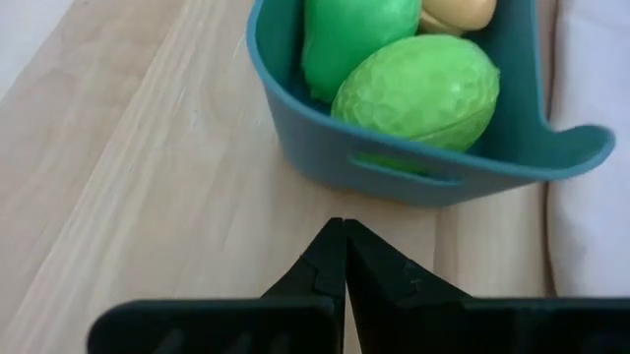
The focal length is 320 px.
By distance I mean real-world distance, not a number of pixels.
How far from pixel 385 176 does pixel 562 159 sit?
0.051 m

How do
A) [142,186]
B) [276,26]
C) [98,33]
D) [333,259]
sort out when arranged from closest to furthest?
[333,259] → [276,26] → [142,186] → [98,33]

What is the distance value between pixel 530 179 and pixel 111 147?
14.9 centimetres

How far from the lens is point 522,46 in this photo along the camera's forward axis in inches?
4.73

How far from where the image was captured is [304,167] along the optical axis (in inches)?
4.70

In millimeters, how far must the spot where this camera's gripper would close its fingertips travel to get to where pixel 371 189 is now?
21

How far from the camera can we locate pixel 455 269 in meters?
0.129

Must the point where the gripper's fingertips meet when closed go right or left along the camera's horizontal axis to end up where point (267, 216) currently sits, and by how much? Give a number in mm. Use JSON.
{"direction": "left", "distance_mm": 30}

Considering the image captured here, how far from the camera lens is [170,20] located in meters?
0.159

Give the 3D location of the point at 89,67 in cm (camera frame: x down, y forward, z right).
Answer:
(-5.1, 14.3, -10.3)

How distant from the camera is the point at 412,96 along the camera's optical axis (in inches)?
3.90

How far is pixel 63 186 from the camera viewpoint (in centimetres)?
12.2

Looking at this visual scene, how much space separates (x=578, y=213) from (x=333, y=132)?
12.2cm

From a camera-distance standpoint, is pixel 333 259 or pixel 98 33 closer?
pixel 333 259

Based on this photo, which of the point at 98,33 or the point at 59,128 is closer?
the point at 59,128

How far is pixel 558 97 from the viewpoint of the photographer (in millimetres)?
160

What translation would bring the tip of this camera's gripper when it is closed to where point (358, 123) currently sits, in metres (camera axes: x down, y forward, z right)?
(-0.037, -0.007, 0.003)

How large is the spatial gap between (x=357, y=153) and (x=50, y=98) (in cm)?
13.6

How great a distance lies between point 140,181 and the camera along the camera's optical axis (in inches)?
4.97

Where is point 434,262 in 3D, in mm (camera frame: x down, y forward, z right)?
(33, 129, 48)

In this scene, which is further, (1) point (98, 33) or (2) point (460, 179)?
(1) point (98, 33)

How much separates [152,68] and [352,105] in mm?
102

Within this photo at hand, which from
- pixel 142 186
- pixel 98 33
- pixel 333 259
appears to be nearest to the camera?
pixel 333 259

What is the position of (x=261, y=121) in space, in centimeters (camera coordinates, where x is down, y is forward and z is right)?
(-2.6, 14.4, -2.5)

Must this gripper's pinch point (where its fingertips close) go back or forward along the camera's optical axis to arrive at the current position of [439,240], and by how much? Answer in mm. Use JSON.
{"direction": "forward", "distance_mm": 24}

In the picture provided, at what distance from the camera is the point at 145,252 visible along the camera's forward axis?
0.383 feet

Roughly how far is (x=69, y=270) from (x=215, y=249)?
50 mm
